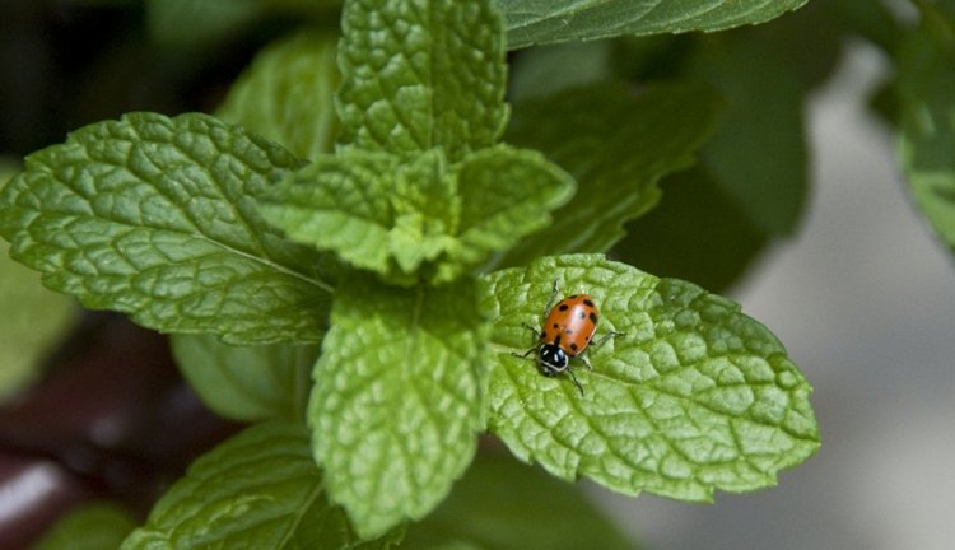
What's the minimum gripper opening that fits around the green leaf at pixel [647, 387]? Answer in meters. 0.015
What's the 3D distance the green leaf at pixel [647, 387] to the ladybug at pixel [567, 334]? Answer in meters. 0.007
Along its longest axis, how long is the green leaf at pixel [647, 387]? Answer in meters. 0.024
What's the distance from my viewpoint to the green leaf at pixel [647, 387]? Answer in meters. 0.135
